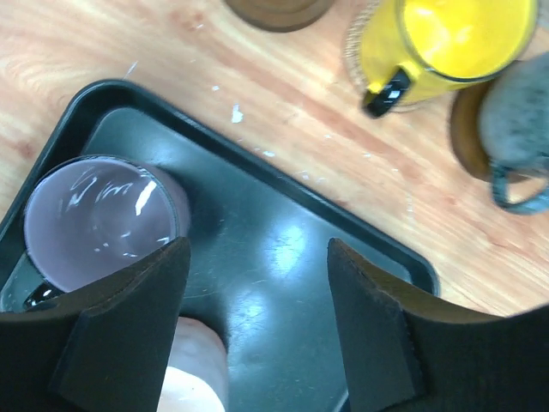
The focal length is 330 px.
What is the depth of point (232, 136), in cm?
28.3
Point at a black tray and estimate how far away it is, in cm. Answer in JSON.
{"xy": [262, 231], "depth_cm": 29.1}
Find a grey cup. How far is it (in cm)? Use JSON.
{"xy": [513, 122], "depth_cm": 24.0}
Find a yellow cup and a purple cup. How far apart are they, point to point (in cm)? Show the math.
Yellow cup: at (410, 55), depth ≈ 20.3 cm
Purple cup: at (99, 212), depth ≈ 27.6 cm
Gap across the image ≈ 24.8 cm
Depth gap = 27.6 - 20.3 = 7.3 cm
Straight-line distance = √(gap across the image² + depth gap²) = √(24.8² + 7.3²) = 25.9 cm
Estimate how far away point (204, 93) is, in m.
0.277
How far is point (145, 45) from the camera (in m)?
0.269
